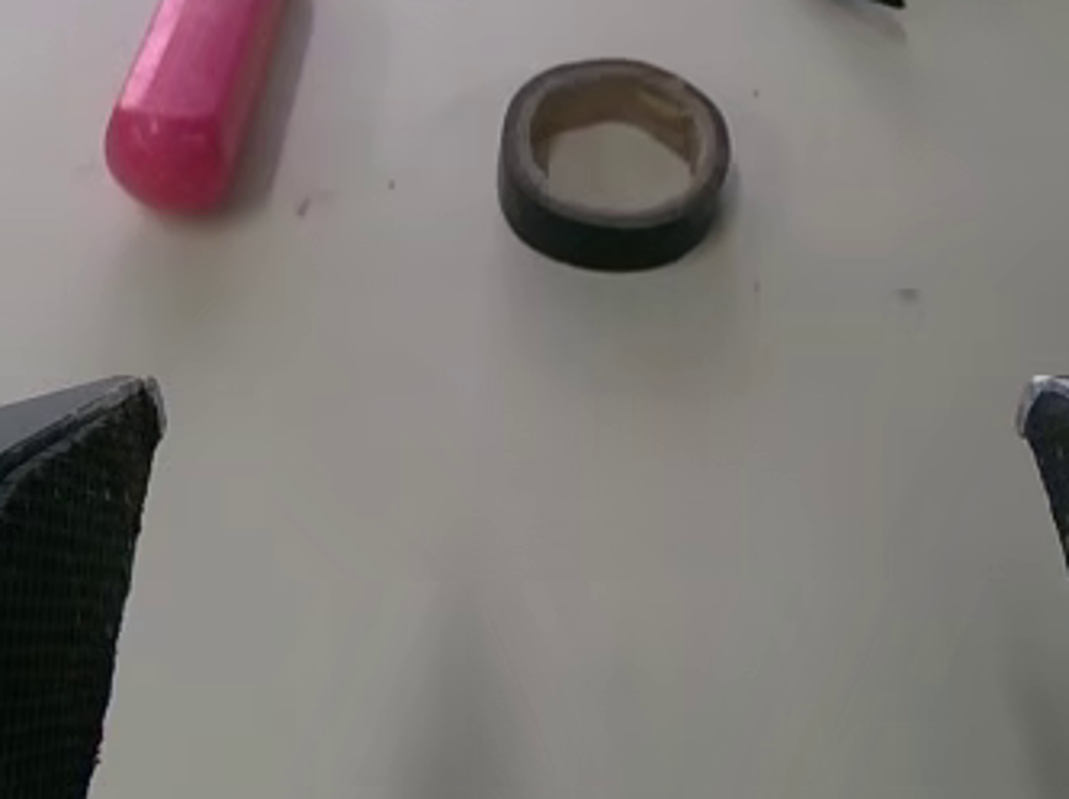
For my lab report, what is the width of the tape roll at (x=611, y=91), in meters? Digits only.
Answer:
0.04
